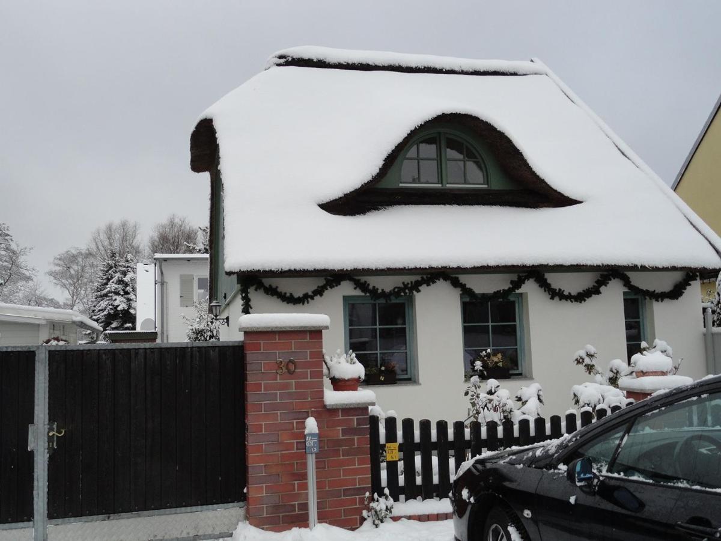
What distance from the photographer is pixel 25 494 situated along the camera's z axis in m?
4.91

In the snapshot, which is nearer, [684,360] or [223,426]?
[223,426]

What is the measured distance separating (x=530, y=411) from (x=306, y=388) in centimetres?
298

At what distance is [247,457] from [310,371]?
2.91 ft

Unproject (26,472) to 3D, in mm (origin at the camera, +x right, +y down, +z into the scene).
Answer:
(-2667, 1616, 4938)

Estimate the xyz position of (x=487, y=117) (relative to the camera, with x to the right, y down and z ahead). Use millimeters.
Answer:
(2110, -2538, 10258)

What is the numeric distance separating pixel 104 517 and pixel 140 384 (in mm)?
1092

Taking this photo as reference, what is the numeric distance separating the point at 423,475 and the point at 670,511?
3237 millimetres

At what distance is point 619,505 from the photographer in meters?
3.10

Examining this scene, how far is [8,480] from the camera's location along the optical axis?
16.1ft

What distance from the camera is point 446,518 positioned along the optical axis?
564cm

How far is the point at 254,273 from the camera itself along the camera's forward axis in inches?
332

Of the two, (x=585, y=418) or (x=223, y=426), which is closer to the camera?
(x=223, y=426)

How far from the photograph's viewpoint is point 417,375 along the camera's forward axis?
9625 mm

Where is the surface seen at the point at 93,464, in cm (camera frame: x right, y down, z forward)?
(-218, 159, 505)

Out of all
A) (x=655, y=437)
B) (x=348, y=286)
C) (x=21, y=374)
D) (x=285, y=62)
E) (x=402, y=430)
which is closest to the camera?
(x=655, y=437)

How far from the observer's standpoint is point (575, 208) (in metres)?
10.9

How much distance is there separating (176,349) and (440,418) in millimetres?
5420

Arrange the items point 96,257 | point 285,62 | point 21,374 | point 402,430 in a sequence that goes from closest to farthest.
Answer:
1. point 21,374
2. point 402,430
3. point 285,62
4. point 96,257

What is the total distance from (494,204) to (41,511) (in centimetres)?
821

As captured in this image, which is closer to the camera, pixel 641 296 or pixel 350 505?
pixel 350 505

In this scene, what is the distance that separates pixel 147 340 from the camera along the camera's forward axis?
28422 mm

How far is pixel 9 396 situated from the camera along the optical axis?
494cm
